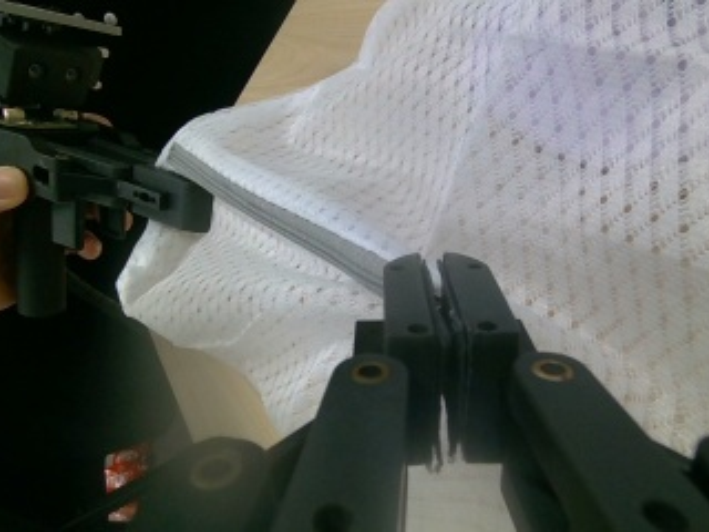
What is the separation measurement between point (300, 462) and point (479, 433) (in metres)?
0.04

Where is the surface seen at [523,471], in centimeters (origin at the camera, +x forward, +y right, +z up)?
(6.8, 2.5, -3.0)

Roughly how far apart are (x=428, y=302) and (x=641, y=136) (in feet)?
0.31

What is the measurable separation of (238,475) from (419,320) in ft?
0.12

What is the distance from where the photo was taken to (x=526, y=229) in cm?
16.0

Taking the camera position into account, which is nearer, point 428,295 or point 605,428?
point 605,428

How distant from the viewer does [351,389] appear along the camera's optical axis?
67mm

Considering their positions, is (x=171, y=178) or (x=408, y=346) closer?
(x=408, y=346)

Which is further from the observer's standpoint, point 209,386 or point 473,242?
point 209,386

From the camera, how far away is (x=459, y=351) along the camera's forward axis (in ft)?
0.26

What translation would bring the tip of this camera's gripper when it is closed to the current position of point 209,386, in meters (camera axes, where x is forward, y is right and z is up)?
(0.193, -0.106, -0.068)

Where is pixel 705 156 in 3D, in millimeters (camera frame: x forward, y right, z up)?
(118, 91, 28)

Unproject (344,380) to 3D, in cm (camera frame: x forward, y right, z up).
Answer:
(6.9, -0.1, -1.6)

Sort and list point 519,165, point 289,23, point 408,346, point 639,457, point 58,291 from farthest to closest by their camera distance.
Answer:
point 289,23 > point 58,291 > point 519,165 > point 408,346 > point 639,457

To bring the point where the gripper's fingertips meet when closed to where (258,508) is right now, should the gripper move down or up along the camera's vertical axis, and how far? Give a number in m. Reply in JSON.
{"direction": "down", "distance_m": 0.020}

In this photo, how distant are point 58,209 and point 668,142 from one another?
0.22 meters

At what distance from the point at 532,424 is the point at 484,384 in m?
0.01

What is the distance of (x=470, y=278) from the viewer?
0.10 m

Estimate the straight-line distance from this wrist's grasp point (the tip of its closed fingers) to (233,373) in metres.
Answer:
0.21

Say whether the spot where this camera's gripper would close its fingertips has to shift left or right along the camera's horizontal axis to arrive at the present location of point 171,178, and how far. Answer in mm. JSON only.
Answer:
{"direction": "left", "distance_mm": 89}

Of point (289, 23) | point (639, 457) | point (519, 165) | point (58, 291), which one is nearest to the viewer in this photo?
point (639, 457)

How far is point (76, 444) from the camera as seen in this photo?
1.19 metres

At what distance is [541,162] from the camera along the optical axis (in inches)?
6.21

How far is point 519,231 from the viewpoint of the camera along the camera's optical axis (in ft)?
0.53

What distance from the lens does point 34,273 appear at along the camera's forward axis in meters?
0.25

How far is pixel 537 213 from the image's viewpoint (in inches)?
6.21

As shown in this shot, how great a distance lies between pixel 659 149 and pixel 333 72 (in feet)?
0.85
